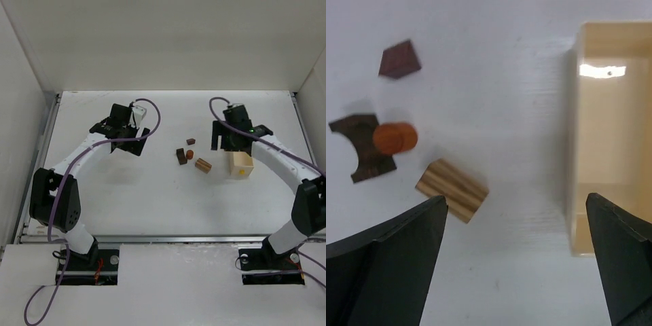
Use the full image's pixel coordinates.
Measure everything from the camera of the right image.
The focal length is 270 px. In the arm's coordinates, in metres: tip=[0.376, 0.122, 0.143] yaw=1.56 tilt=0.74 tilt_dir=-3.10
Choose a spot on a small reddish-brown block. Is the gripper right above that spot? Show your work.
Small reddish-brown block: at (398, 59)
Spot straight below the gripper: (526, 167)
Offset right in the image: about -0.110 m
Offset up in the image: about 0.100 m
Image right, in the arm's axes = (cos(yaw), sin(yaw)) = (cos(1.56), sin(1.56)) = (0.011, 1.000)
Image up, in the arm's axes = (-sin(yaw), cos(yaw)) = (-1.000, 0.011)
Move = offset right * image right + offset up * image up = -0.110 * (0.011, 1.000) + 0.100 * (-1.000, 0.011) = (-0.101, -0.109) m
Target = tip + move = (0.376, 0.122) + (-0.101, -0.109) = (0.275, 0.013) m
Distance to move = sqrt((-0.101)^2 + (-0.109)^2) = 0.149 m
Lined up (within 0.02 m)? 0.149 >= 0.02, so no
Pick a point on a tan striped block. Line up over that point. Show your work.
Tan striped block: at (452, 190)
Spot straight below the gripper: (526, 167)
Offset right in the image: about -0.066 m
Offset up in the image: about -0.017 m
Image right, in the arm's axes = (cos(yaw), sin(yaw)) = (cos(1.56), sin(1.56)) = (0.011, 1.000)
Image up, in the arm's axes = (-sin(yaw), cos(yaw)) = (-1.000, 0.011)
Move = offset right * image right + offset up * image up = -0.066 * (0.011, 1.000) + (-0.017) * (-1.000, 0.011) = (0.016, -0.066) m
Target = tip + move = (0.376, 0.122) + (0.016, -0.066) = (0.392, 0.056) m
Distance to move = sqrt(0.016^2 + (-0.066)^2) = 0.068 m
Lined up before moving (within 0.02 m)? 0.068 >= 0.02, so no
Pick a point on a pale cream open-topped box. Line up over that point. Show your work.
Pale cream open-topped box: at (628, 129)
Spot straight below the gripper: (526, 167)
Offset right in the image: about 0.097 m
Offset up in the image: about 0.036 m
Image right, in the arm's axes = (cos(yaw), sin(yaw)) = (cos(1.56), sin(1.56)) = (0.011, 1.000)
Image up, in the arm's axes = (-sin(yaw), cos(yaw)) = (-1.000, 0.011)
Move = offset right * image right + offset up * image up = 0.097 * (0.011, 1.000) + 0.036 * (-1.000, 0.011) = (-0.035, 0.097) m
Target = tip + move = (0.376, 0.122) + (-0.035, 0.097) = (0.341, 0.219) m
Distance to move = sqrt((-0.035)^2 + 0.097^2) = 0.103 m
Lined up before moving (within 0.02 m)? 0.103 >= 0.02, so no
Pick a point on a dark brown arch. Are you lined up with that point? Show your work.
Dark brown arch: at (365, 145)
Spot straight below the gripper: (526, 167)
Offset right in the image: about -0.154 m
Offset up in the image: about 0.023 m
Image right, in the arm's axes = (cos(yaw), sin(yaw)) = (cos(1.56), sin(1.56)) = (0.011, 1.000)
Image up, in the arm's axes = (-sin(yaw), cos(yaw)) = (-1.000, 0.011)
Move = offset right * image right + offset up * image up = -0.154 * (0.011, 1.000) + 0.023 * (-1.000, 0.011) = (-0.025, -0.154) m
Target = tip + move = (0.376, 0.122) + (-0.025, -0.154) = (0.351, -0.032) m
Distance to move = sqrt((-0.025)^2 + (-0.154)^2) = 0.156 m
Lined up (within 0.02 m)? 0.156 >= 0.02, so no
